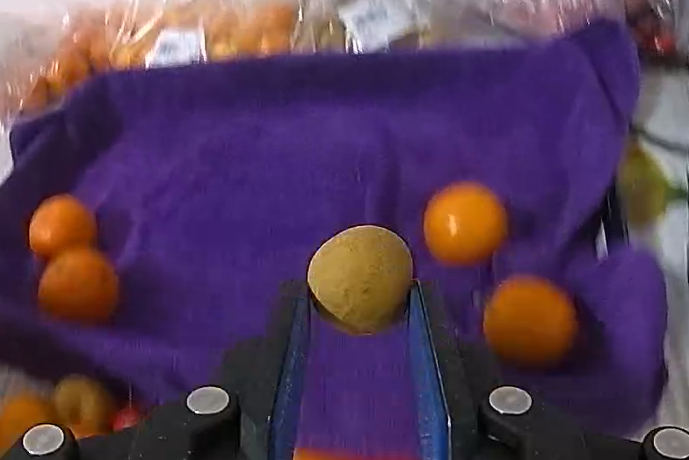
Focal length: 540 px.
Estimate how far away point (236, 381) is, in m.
0.08
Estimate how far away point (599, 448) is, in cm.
6.9
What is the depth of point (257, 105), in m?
0.34
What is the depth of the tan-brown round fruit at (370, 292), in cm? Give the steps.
True size ≈ 2.4 cm
Edge pixels: (338, 233), (389, 325)
Apparent size = √((389 − 338)² + (325 − 233)²) = 105 px
Depth = focal length × true size ÷ apparent size = 540 × 2.4 ÷ 105 = 12.3 cm
